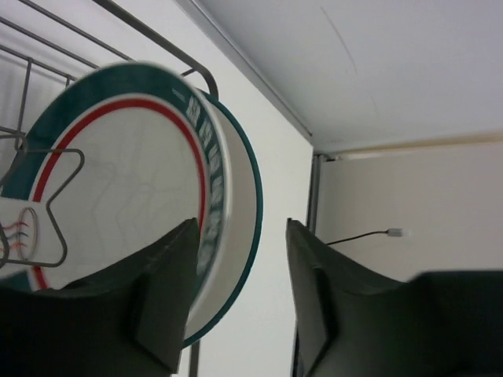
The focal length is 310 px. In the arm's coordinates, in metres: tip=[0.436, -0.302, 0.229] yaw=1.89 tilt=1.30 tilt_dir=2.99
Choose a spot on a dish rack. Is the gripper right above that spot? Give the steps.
Dish rack: pixel (11, 133)
Going straight down, the gripper lands at: (110, 231)
Offset right in the image ≈ -0.024 m
Offset up in the image ≈ 0.082 m
Image right, in the arm's axes = (cos(yaw), sin(yaw)) = (cos(1.89), sin(1.89)) = (-0.314, 0.949)
Image up, in the arm's axes = (-sin(yaw), cos(yaw)) = (-0.949, -0.314)
Move = offset right · image right + offset up · image up = -0.024 · (-0.314, 0.949) + 0.082 · (-0.949, -0.314) = (-0.070, -0.049) m
Target = tip + move = (0.436, -0.302) + (-0.070, -0.049) = (0.366, -0.351) m
Distance to move = √((-0.070)² + (-0.049)²) = 0.085 m
Lined up (within 0.02 m)? 0.085 ≥ 0.02, so no
